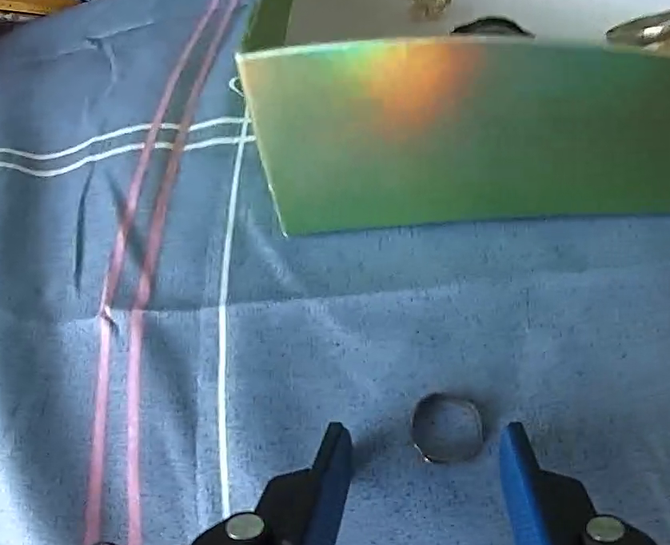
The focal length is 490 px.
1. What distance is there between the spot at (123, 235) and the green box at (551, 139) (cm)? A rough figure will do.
around 16 centimetres
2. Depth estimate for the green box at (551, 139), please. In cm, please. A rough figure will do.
around 13 centimetres
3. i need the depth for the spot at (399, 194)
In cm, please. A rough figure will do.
around 15 centimetres
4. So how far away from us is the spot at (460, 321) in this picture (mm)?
around 147 millimetres
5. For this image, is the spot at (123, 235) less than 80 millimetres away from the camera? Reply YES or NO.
NO
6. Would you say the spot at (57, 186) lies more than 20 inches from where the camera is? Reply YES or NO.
NO
